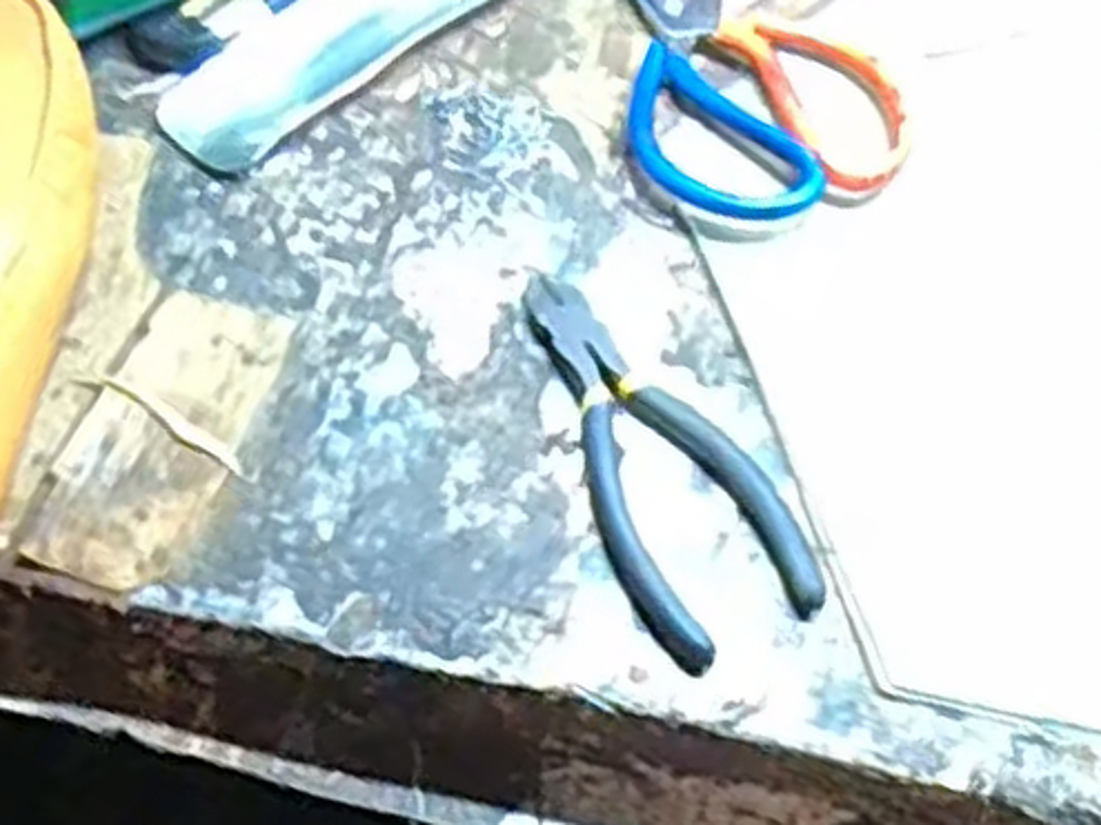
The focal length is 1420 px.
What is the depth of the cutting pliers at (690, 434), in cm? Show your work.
Edges: (522, 304), (713, 652)
True size across the view: about 13.2 cm
Size in pixels = sqrt((713 - 522)^2 + (652 - 304)^2) = 397 px
Distance from the camera = focal length * true size / size in pixels = 1420 * 13.2 / 397 = 47.2 cm
